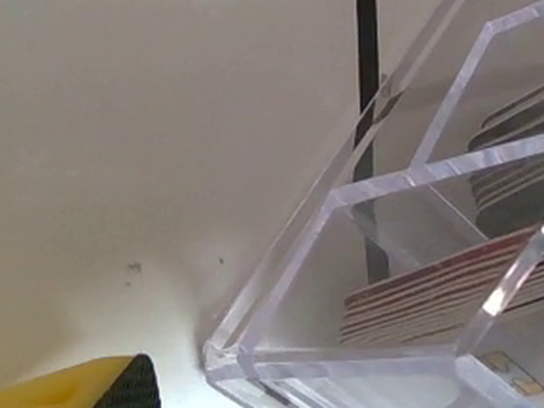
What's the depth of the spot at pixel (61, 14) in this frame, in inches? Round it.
4 inches
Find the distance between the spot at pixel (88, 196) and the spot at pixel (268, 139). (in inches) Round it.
1 inch
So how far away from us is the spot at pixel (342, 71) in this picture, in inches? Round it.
5 inches
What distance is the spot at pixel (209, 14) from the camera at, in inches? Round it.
5 inches
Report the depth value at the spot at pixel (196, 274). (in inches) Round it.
5 inches
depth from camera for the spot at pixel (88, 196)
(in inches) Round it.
4 inches
